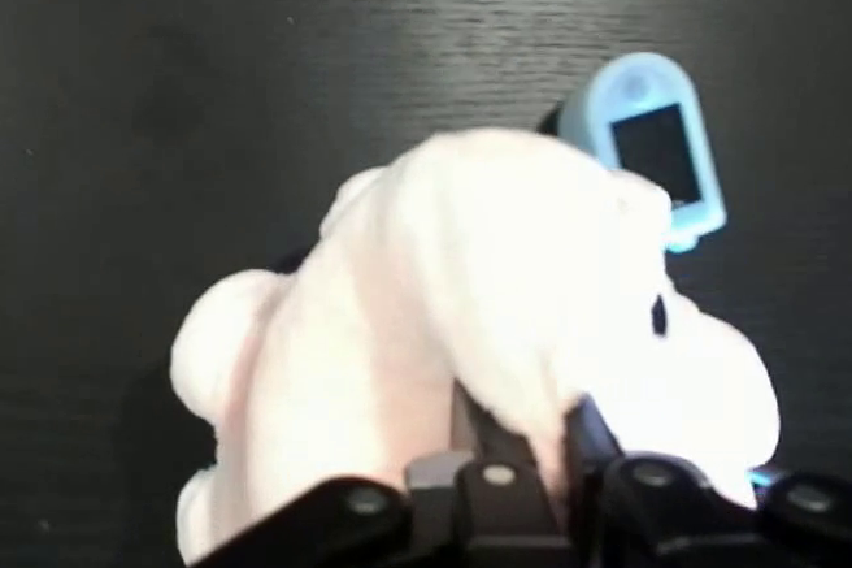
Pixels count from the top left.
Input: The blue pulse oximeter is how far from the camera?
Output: 29.4 cm
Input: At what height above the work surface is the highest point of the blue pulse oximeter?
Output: 3.5 cm
